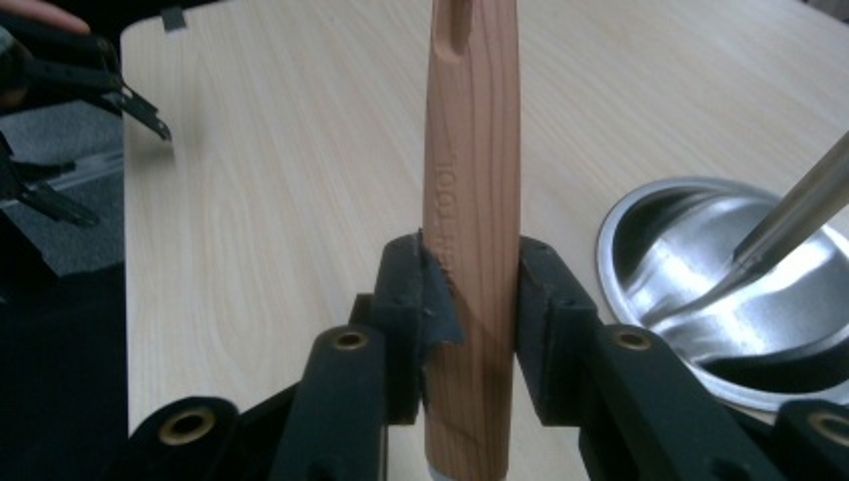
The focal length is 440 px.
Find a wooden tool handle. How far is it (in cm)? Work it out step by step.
Pixel: (473, 75)
Edge pixels: (425, 238), (517, 241)
Size in the image = sqrt((517 - 425)^2 + (241 - 238)^2) = 92 px
Real size ≈ 1.9 cm
Depth = focal length * real size / size in the image = 440 * 1.9 / 92 = 9.1 cm
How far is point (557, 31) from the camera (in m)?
0.388
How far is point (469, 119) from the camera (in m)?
0.085
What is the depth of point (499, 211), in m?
0.088
